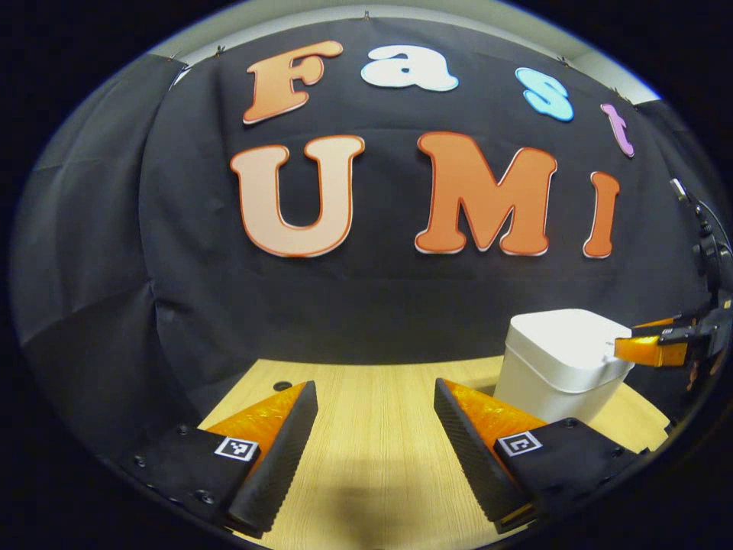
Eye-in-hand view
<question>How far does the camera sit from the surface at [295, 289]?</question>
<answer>Roughly 21.2 inches</answer>
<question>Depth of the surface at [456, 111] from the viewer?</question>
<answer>Roughly 15.9 inches</answer>
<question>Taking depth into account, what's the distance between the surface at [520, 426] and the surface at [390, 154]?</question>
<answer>Roughly 20.4 inches</answer>
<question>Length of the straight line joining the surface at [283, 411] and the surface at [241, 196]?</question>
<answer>Roughly 20.4 inches</answer>
